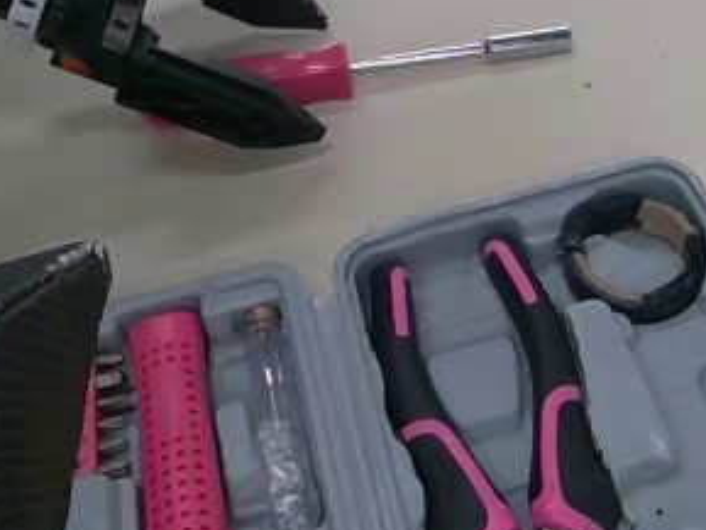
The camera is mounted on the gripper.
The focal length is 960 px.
Operator: Which one's nearer, the spot at pixel (631, 433) or the spot at pixel (211, 145)?
Robot: spot at pixel (631, 433)
Operator: Estimate how far from the lens the spot at pixel (299, 147) is. In cm, please. Number only.
Robot: 36.9
Operator: Check which of the spot at pixel (3, 355) and the spot at pixel (682, 76) is farther from the camera.
Robot: spot at pixel (682, 76)
Operator: Quick one: depth of the spot at pixel (641, 25), in cm? Number only.
Robot: 38.5
Operator: what is distance of the spot at pixel (13, 108) to the camera
In cm, please. Number only.
Robot: 41.3
Operator: Distance, the spot at pixel (641, 25) to the spot at pixel (631, 433), in cm? Number only.
Robot: 19.4
